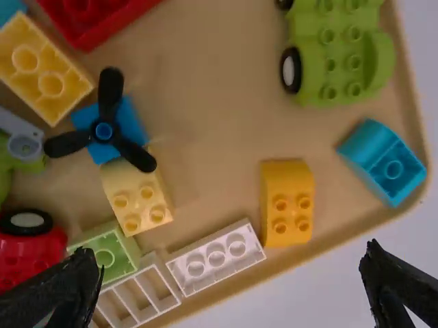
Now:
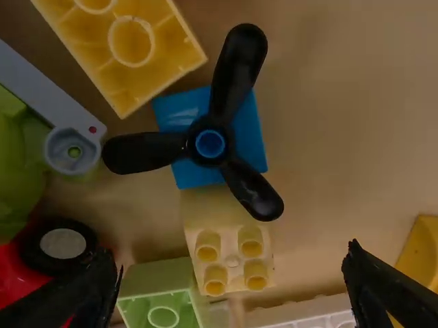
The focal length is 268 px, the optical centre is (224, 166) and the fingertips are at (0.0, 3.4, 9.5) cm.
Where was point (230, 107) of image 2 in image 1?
[111, 109]
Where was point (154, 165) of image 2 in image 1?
[73, 148]
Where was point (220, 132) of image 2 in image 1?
[107, 123]
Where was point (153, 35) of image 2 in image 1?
[63, 79]
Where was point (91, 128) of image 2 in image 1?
[34, 133]
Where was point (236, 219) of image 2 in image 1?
[136, 178]
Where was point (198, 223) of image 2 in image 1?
[112, 185]
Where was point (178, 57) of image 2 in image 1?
[79, 89]
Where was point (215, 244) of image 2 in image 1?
[125, 196]
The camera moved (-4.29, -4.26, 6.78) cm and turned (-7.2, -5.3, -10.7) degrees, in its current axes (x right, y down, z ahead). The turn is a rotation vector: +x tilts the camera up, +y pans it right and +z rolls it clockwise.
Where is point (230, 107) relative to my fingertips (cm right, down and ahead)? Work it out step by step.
In image 1: (111, 109)
Lens distortion: small
With the camera's turn undone = (111, 109) rotated by (7.2, 5.3, 10.7) degrees = (151, 57)
Shift in x = 151 - 230 = -79 px
Pixels from centre = 151 - 224 = -73 px
Depth = (focal length * move right - pixels from centre * move ahead) / shift = (268 * (-4.29) - (-73) * 6.78) / (-79) = (-1149.72 - (-494.94)) / (-79) = -654.78 / (-79) = 8.3 cm
Right of the camera = (x - centre x) * depth / focal length = (230 - 224) * 8.3 / 268 = 0.2 cm
Down from the camera = (y - centre y) * depth / focal length = (107 - 166) * 8.3 / 268 = -1.8 cm
Offset = (right, down, depth) - fingertips = (0.2, -1.8, 8.3) - (0.0, 3.4, 9.5) = (0.2, -5.2, -1.2) cm
Between the fingers? no
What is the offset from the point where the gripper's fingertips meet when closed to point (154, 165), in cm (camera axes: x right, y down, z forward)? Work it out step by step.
In image 1: (73, 148)
Lens distortion: small
With the camera's turn undone = (73, 148) rotated by (7.2, 5.3, 10.7) degrees = (110, 90)
Shift in y = 90 - 165 = -75 px
Pixels from centre = 90 - 166 = -76 px
Depth = (focal length * move down - pixels from centre * move ahead) / shift = (268 * (-4.26) - (-76) * 6.78) / (-75) = (-1141.68 - (-515.28)) / (-75) = -626.4 / (-75) = 8.4 cm
Right of the camera = (x - centre x) * depth / focal length = (154 - 224) * 8.4 / 268 = -2.2 cm
Down from the camera = (y - centre y) * depth / focal length = (165 - 166) * 8.4 / 268 = 0.0 cm
Offset = (right, down, depth) - fingertips = (-2.2, 0.0, 8.4) - (0.0, 3.4, 9.5) = (-2.2, -3.4, -1.1) cm
Between the fingers? no
